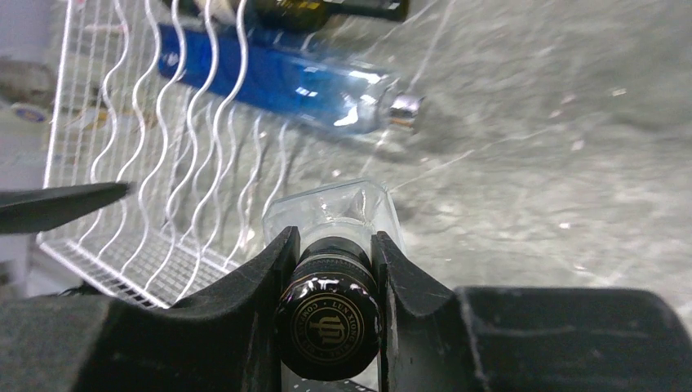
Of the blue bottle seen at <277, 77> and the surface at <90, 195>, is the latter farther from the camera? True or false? false
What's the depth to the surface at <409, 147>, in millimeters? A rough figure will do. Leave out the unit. 353
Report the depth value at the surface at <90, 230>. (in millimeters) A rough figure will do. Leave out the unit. 420
